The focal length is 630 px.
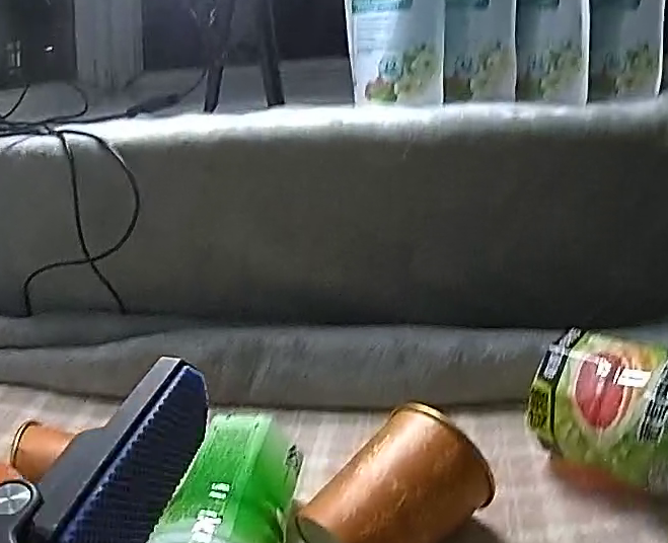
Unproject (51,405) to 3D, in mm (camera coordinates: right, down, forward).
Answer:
(-233, 113, 465)

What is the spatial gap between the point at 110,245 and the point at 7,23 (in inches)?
28.09

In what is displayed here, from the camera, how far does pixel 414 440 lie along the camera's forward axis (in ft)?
0.984

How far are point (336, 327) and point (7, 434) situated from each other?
0.901 ft

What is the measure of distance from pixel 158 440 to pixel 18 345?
46.3 centimetres

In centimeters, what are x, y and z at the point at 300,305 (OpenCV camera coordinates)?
(-2.6, 2.6, 47.5)

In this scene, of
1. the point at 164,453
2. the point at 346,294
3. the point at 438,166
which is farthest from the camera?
the point at 346,294

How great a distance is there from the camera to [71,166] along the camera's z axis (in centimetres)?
46.3

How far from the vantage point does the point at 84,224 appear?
47.8 cm

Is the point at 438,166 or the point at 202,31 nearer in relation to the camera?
the point at 438,166

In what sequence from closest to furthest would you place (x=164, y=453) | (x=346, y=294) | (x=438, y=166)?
(x=164, y=453)
(x=438, y=166)
(x=346, y=294)

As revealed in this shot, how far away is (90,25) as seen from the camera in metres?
1.129

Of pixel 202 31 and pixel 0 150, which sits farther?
pixel 202 31

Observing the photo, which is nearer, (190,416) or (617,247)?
(190,416)

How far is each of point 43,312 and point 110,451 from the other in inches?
18.76

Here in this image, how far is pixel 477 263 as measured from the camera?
44.6cm

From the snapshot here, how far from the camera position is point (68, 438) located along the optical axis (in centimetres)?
32.3

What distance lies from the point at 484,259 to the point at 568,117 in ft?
0.394

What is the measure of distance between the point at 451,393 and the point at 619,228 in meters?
0.172

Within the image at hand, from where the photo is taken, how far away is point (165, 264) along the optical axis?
0.480 m

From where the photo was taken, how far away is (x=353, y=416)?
43.5 centimetres

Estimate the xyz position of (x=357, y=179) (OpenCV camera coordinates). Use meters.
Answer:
(0.016, -0.064, 0.436)

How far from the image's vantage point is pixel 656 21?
46.3cm
